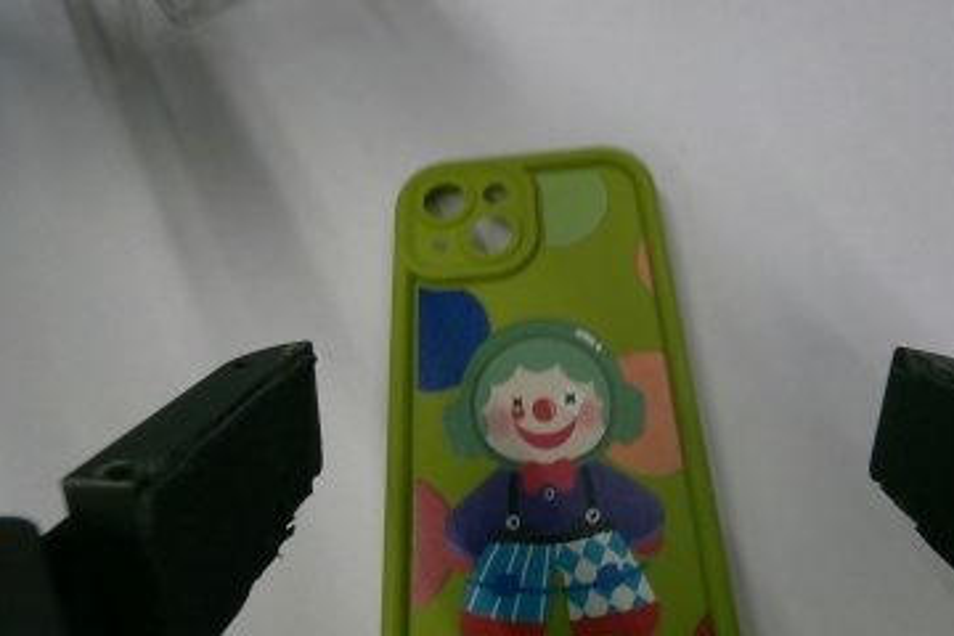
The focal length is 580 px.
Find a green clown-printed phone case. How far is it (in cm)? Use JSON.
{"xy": [555, 533], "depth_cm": 13.0}
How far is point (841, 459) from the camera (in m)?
0.142
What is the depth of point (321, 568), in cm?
14.2
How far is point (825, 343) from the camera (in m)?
0.155
